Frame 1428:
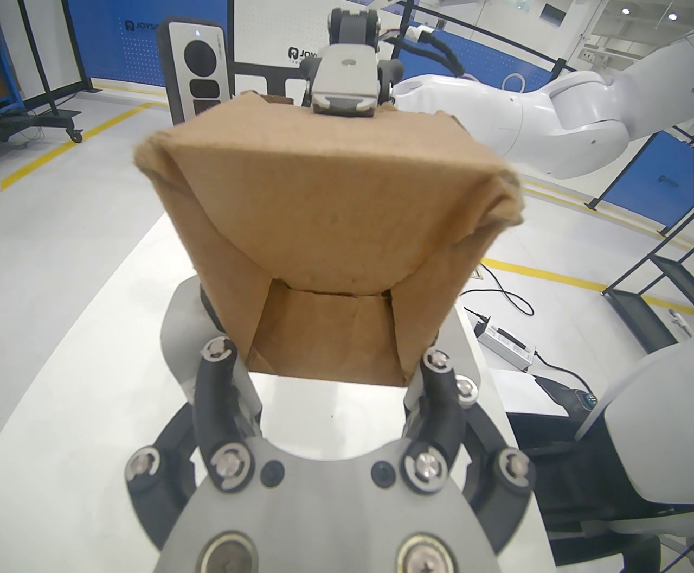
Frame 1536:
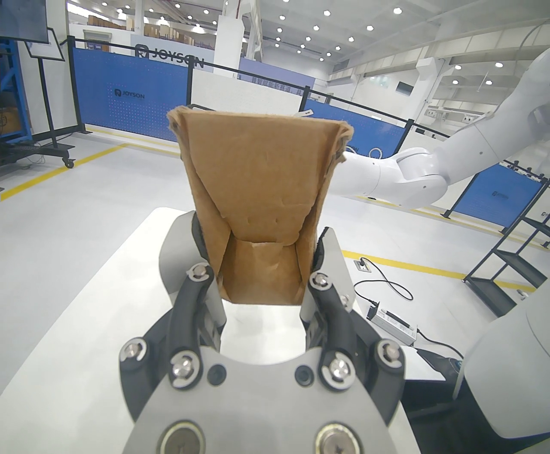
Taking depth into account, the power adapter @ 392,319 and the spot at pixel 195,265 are one hundred forty-five centimetres apart.
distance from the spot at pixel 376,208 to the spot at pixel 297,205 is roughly three hundred twenty-two centimetres
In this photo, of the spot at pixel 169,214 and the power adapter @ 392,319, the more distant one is the power adapter @ 392,319.
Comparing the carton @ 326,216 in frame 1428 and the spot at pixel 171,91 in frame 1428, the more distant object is the spot at pixel 171,91 in frame 1428.
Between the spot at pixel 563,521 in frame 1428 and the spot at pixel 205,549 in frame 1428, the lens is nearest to the spot at pixel 205,549 in frame 1428.
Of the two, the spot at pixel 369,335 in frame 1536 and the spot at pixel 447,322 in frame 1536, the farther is the spot at pixel 447,322 in frame 1536.
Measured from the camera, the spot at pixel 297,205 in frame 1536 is ten centimetres away.
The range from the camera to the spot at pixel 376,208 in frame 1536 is two hundred eighty-eight centimetres.
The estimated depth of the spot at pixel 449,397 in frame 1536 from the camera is sixty centimetres.
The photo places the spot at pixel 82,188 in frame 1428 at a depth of one hundred thirty-seven centimetres.
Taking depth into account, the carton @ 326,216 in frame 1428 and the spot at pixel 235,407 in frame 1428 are six centimetres apart.
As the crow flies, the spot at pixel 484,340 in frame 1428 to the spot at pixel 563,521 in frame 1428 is seventy-five centimetres.
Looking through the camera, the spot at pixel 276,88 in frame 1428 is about nineteen centimetres away.
